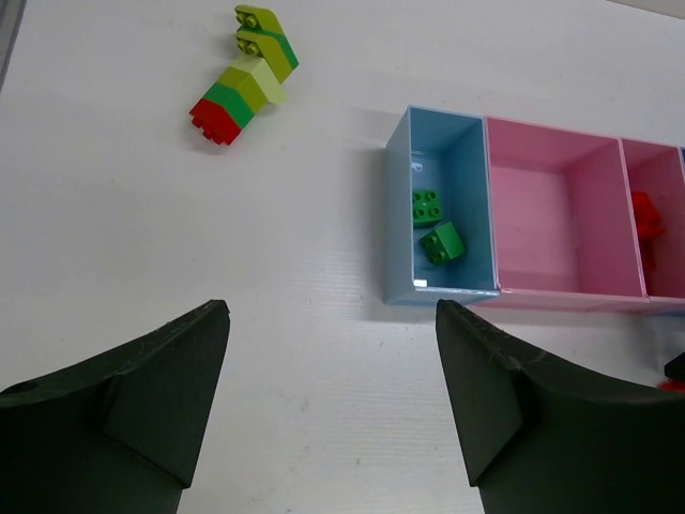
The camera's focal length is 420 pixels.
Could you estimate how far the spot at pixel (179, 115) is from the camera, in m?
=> 0.391 metres
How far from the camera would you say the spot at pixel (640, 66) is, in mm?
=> 551 millimetres
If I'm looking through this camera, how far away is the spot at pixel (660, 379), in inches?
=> 17.1 inches
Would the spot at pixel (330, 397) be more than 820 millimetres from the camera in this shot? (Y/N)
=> N
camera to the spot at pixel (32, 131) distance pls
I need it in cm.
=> 35.7 centimetres
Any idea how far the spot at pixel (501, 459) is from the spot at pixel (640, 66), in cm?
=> 65.9 centimetres
